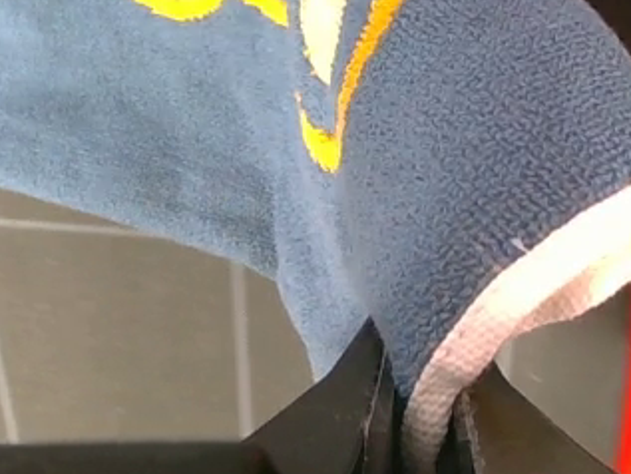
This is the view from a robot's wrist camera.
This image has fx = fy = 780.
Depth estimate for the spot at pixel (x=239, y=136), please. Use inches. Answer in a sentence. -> In this image, the depth of the spot at pixel (x=239, y=136) is roughly 9.5 in.
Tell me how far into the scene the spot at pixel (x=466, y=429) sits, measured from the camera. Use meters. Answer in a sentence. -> In camera coordinates, the spot at pixel (x=466, y=429) has a depth of 0.085 m.
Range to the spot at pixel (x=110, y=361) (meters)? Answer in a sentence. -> The distance from the camera to the spot at pixel (x=110, y=361) is 0.340 m.
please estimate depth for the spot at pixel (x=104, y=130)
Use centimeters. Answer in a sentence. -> Relative to the camera, the spot at pixel (x=104, y=130) sits at a depth of 26.2 cm.
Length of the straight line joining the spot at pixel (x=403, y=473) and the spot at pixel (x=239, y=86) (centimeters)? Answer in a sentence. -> The spot at pixel (x=403, y=473) and the spot at pixel (x=239, y=86) sit about 14.8 cm from each other.
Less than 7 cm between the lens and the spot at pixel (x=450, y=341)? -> no
